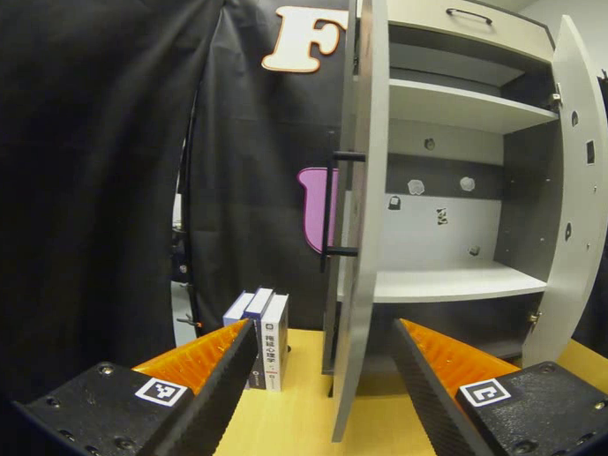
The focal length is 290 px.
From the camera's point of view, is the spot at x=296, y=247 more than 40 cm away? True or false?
True
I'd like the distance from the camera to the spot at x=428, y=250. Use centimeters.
73.9
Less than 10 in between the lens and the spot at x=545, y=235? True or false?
False
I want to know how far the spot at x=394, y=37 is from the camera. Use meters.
0.461
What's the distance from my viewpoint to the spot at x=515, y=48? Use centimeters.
35.9
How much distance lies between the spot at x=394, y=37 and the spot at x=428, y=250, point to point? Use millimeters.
635
